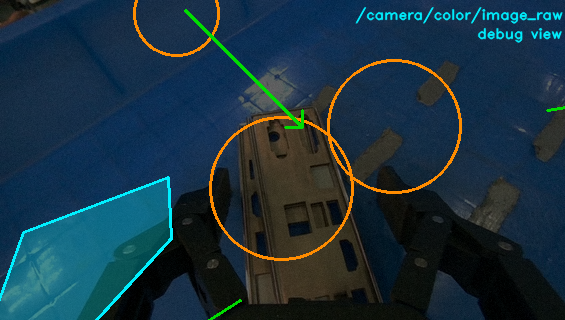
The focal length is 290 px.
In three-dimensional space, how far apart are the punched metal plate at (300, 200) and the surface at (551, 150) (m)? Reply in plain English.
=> A straight line from the punched metal plate at (300, 200) to the surface at (551, 150) would be 0.147 m long.
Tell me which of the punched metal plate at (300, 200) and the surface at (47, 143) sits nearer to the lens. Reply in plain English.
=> When the punched metal plate at (300, 200) and the surface at (47, 143) are compared by distance to the camera, the closer is the punched metal plate at (300, 200).
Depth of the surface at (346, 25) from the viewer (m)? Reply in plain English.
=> The camera is separated from the surface at (346, 25) by 0.239 m.
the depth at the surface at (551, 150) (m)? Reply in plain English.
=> In this image, the depth of the surface at (551, 150) is roughly 0.165 m.
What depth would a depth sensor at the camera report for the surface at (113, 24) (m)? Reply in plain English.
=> In camera coordinates, the surface at (113, 24) has a depth of 0.181 m.
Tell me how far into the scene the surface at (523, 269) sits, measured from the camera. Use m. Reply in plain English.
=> The estimated depth of the surface at (523, 269) from the camera is 0.085 m.
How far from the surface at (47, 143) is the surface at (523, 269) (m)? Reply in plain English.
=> In the real scene, the surface at (523, 269) and the surface at (47, 143) are separated by 0.257 m, point to point.
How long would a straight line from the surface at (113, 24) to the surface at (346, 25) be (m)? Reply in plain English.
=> In the real scene, the surface at (113, 24) and the surface at (346, 25) are separated by 0.171 m, point to point.
